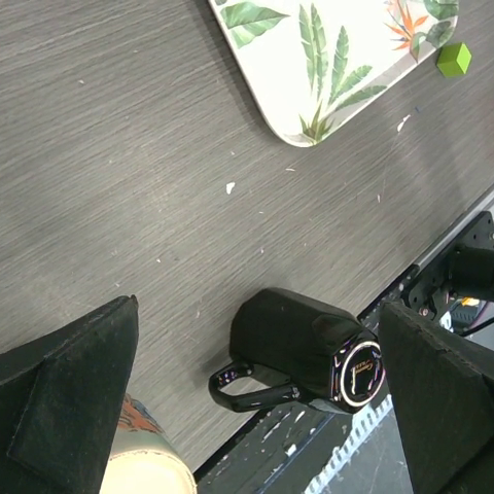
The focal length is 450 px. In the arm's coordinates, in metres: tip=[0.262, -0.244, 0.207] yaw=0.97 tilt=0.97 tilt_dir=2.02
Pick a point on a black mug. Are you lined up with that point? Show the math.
Black mug: pixel (302, 345)
Going straight down, the gripper lands at: (93, 258)
Error right in the picture: about 0.122 m
Error up in the picture: about -0.063 m
Picture right, in the arm's axes = (cos(yaw), sin(yaw)) = (cos(0.97), sin(0.97)) = (0.565, 0.825)
Picture up, in the arm's axes = (-sin(yaw), cos(yaw)) = (-0.825, 0.565)
Move = error right * picture right + error up * picture up = 0.122 * (0.565, 0.825) + (-0.063) * (-0.825, 0.565) = (0.121, 0.065) m
Goal = tip + move = (0.262, -0.244) + (0.121, 0.065) = (0.383, -0.179) m
Length of the move = sqrt(0.121^2 + 0.065^2) = 0.137 m
Lined up (within 0.02 m)? 0.137 >= 0.02, so no
